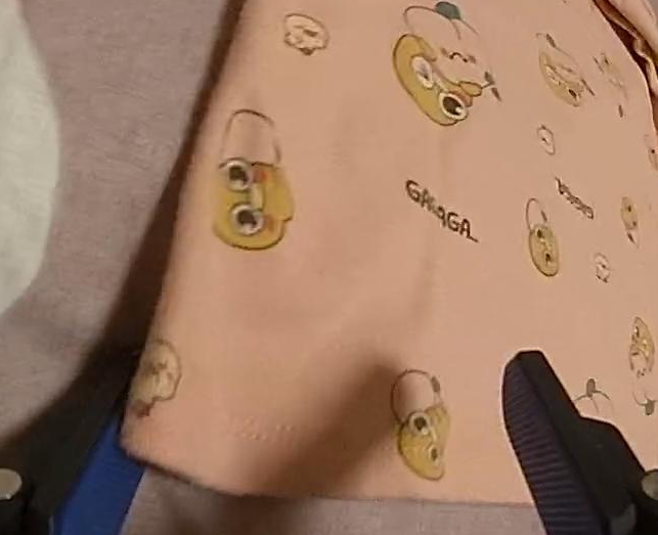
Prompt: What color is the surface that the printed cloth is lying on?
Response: Grey

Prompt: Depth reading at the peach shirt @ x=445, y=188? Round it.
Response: approximately 17 centimeters

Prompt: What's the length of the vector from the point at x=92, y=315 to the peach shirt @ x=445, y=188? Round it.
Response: approximately 11 centimeters

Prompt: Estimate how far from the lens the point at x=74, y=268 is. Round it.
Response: approximately 10 centimeters

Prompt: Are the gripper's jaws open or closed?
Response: Open

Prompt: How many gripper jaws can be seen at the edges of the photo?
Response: Two

